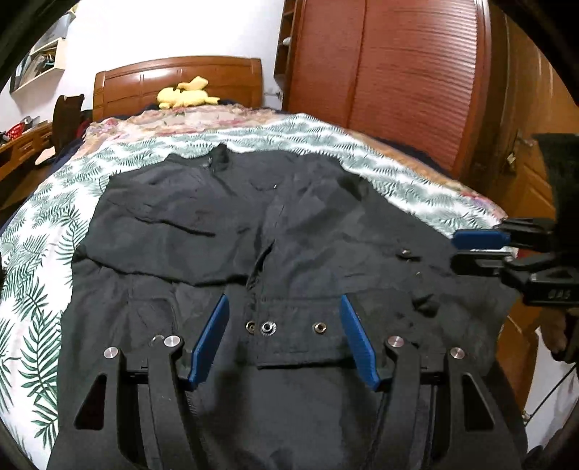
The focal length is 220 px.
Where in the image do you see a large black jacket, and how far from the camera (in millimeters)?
(275, 231), 242 millimeters

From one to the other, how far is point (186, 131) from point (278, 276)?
3.182ft

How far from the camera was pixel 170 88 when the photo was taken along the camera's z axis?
3.777 feet

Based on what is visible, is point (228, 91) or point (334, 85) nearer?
point (334, 85)

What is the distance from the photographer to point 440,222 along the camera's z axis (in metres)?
0.372

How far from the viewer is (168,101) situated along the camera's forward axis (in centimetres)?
114.9

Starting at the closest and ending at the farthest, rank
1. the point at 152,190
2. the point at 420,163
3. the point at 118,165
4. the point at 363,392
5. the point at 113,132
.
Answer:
the point at 363,392
the point at 152,190
the point at 118,165
the point at 420,163
the point at 113,132

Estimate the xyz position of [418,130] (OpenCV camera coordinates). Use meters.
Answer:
(0.560, -0.470, 0.723)

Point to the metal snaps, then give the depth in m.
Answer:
(267,327), 0.158 m

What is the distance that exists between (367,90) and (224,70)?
1214mm

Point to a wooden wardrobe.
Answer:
(397,72)

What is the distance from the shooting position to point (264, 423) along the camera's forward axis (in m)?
0.101

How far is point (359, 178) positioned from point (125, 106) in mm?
1718

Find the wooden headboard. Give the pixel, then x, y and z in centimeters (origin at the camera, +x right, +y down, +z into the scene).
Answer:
(163,73), at (-92.1, -128.5, 113.8)

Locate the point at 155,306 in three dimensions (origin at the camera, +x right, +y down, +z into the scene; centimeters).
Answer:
(-11.0, 5.3, 16.3)

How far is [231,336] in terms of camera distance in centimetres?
15.2

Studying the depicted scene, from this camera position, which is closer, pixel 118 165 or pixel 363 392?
pixel 363 392

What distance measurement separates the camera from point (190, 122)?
1.082 metres

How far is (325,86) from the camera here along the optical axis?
3.648 ft

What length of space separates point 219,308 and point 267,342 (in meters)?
0.067

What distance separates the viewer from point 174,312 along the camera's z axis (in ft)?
0.525
